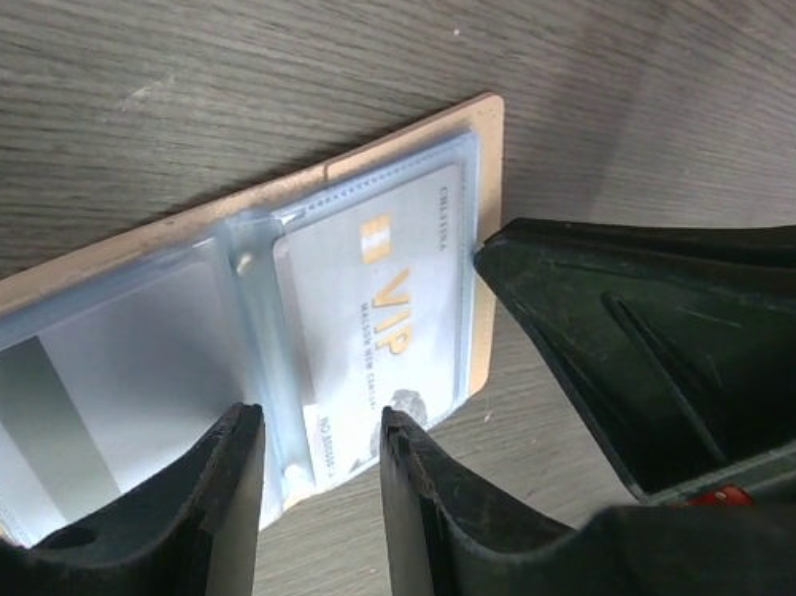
The axial distance from the jaws to the thin credit card at pixel x=369, y=275 is 0.03m.
Aligning the TCP with the thin credit card at pixel x=369, y=275 requires a shift to the right.
